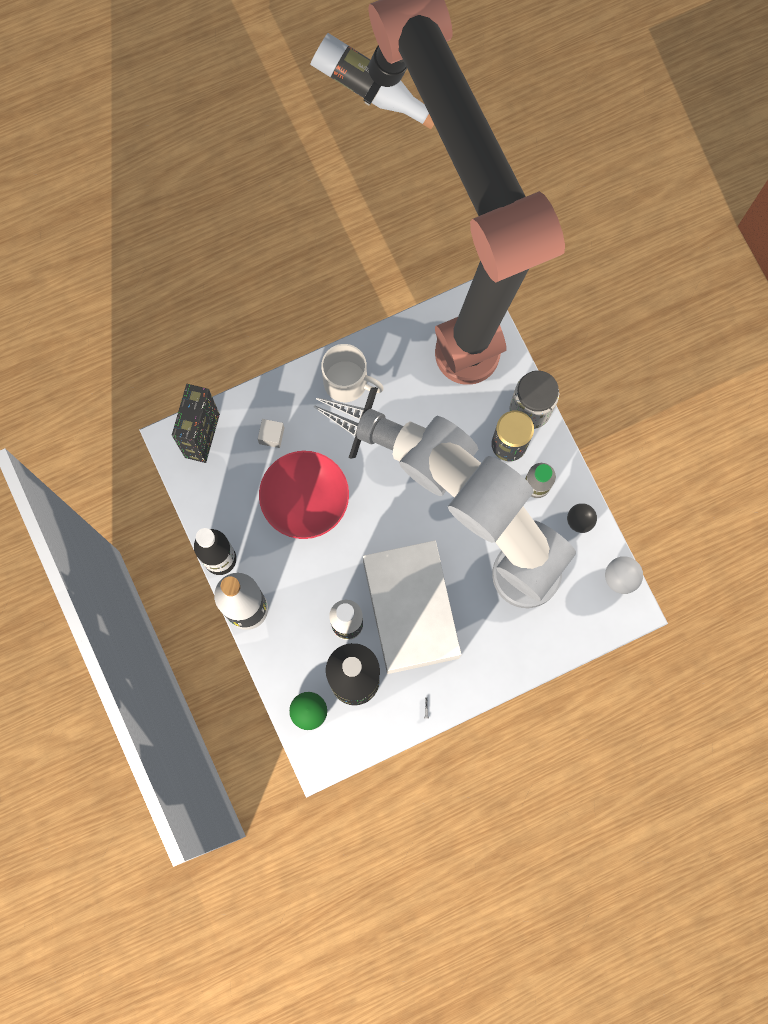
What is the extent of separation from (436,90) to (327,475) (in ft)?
2.572

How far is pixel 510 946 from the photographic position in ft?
10.876

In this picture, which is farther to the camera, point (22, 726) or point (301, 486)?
point (22, 726)

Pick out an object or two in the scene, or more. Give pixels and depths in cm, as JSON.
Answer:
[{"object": "bowl", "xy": [303, 494], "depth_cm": 258.8}, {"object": "bottle", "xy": [346, 619], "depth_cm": 236.9}]

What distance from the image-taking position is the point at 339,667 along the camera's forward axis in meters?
2.257

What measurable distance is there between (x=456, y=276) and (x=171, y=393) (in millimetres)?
782

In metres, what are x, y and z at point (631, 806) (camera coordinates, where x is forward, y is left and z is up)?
(3.377, -0.588, -0.700)

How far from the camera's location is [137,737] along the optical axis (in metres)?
2.394

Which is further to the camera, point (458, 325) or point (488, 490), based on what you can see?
point (458, 325)

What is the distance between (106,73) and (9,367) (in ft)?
2.720

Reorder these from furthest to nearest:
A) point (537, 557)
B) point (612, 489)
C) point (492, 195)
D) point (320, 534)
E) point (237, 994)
1. point (612, 489)
2. point (237, 994)
3. point (320, 534)
4. point (537, 557)
5. point (492, 195)

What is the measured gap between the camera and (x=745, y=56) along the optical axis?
3.742 metres

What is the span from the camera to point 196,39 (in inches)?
147.37

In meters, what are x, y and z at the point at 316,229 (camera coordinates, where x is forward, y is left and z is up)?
(3.645, 0.173, 0.725)

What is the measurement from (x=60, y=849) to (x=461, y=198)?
1.898 m

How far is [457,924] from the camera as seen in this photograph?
3324mm

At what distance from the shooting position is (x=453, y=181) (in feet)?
12.047

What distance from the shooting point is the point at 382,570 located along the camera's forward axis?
248.3cm
